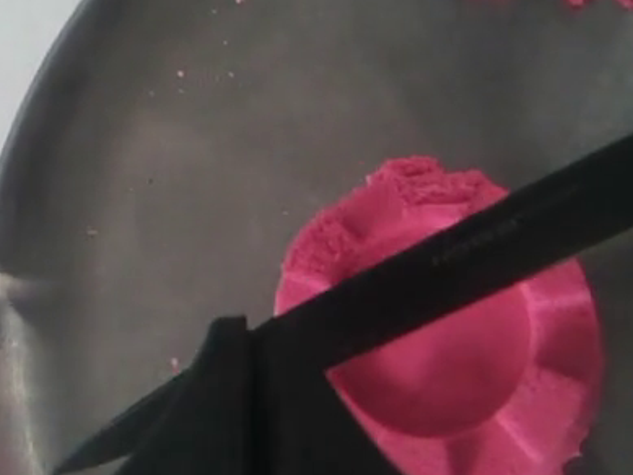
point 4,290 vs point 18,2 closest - point 4,290
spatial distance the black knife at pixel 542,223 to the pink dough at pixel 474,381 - 43 millimeters
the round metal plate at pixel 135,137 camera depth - 211 millimeters
